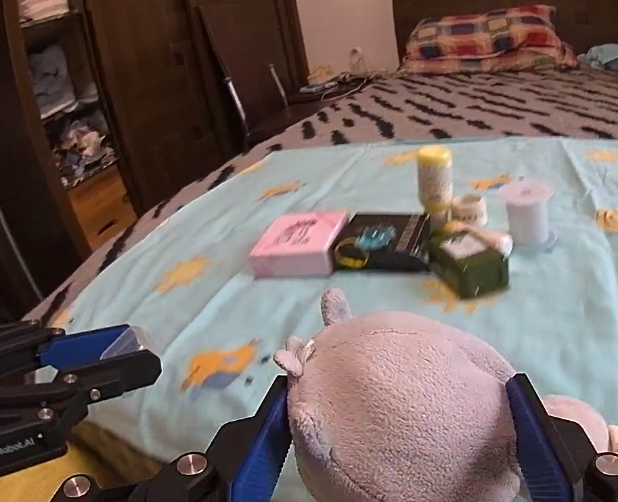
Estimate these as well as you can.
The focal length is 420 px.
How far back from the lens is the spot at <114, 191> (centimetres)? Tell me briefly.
The camera is separated from the spot at <114, 191> by 136 cm.
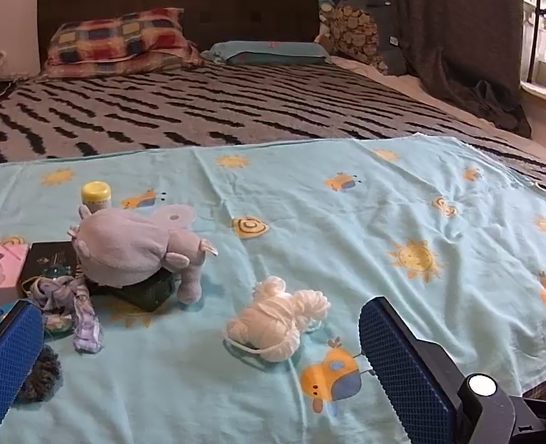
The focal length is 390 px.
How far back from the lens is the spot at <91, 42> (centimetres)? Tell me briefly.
The camera is separated from the spot at <91, 42> by 139 cm.
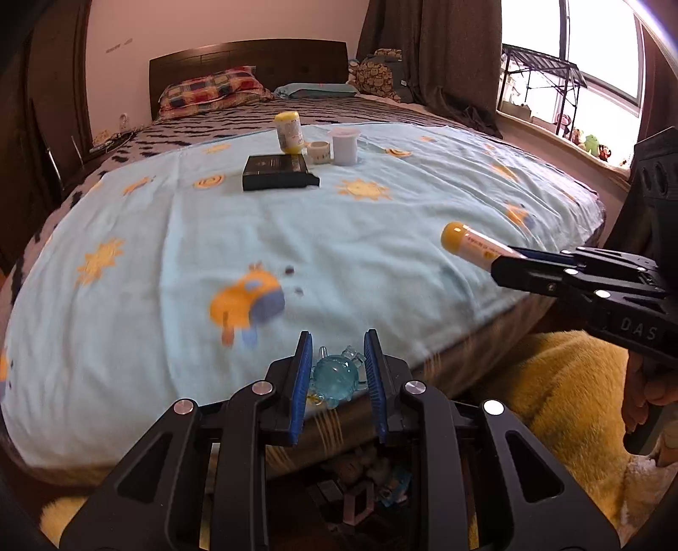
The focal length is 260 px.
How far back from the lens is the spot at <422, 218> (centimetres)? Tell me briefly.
The camera is separated from the spot at <422, 218> by 22 cm.
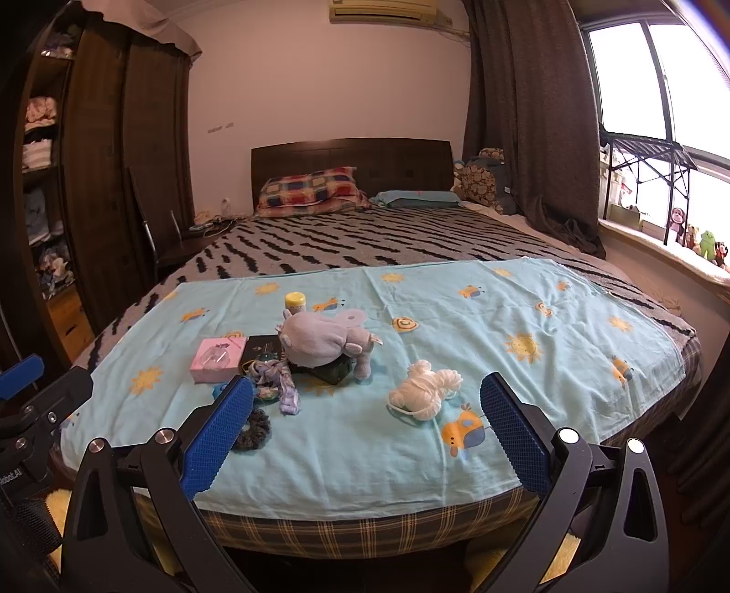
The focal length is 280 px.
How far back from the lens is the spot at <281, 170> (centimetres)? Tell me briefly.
The camera is separated from the spot at <281, 170> by 176 cm.
